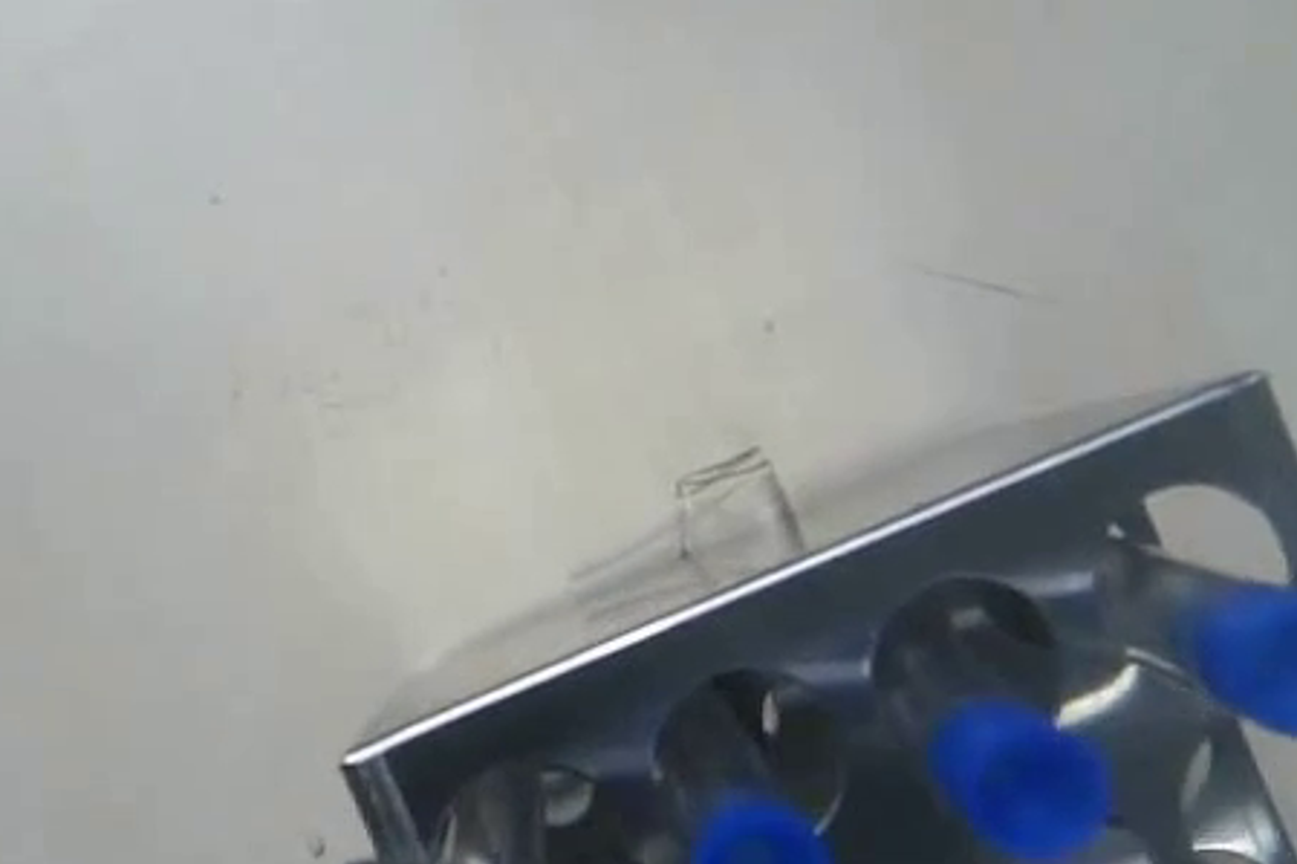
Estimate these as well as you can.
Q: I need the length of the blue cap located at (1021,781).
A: 1.7 centimeters
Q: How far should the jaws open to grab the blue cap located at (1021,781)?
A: 1.1 centimeters
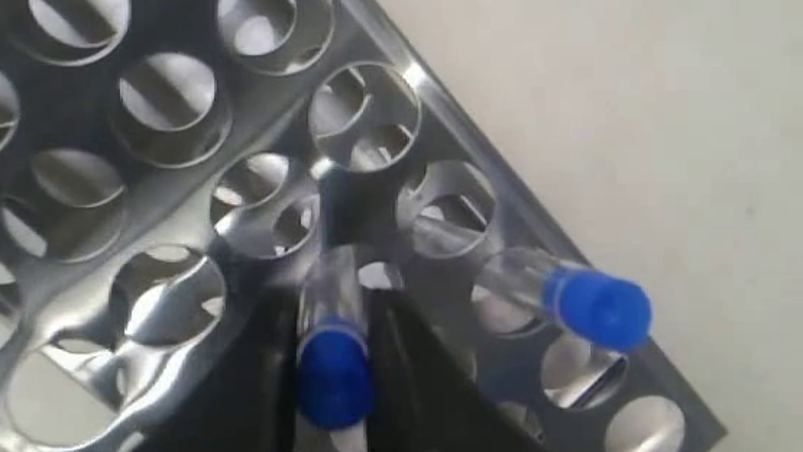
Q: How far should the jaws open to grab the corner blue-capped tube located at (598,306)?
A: 1.1 centimeters
